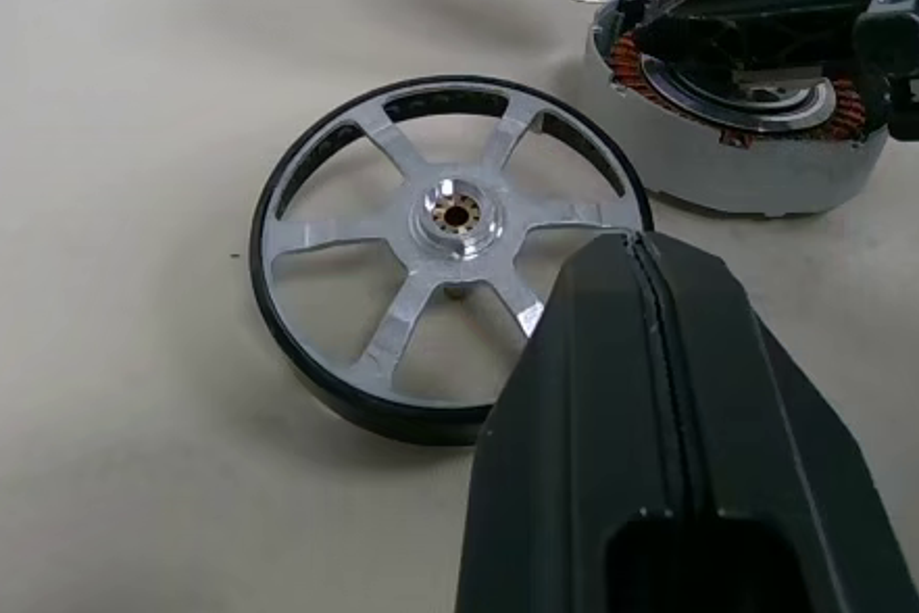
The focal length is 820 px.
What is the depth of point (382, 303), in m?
0.182
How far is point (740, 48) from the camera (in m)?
0.208
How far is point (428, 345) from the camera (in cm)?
17.5
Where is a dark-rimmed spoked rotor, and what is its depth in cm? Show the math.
Location: (457, 224)
Endpoints: (311, 378), (544, 97)
Size in pixels = sqrt((544 - 311)^2 + (378 - 97)^2) = 365 px
True size ≈ 8.2 cm
Distance from the camera = focal length * true size / size in pixels = 820 * 8.2 / 365 = 18.4 cm
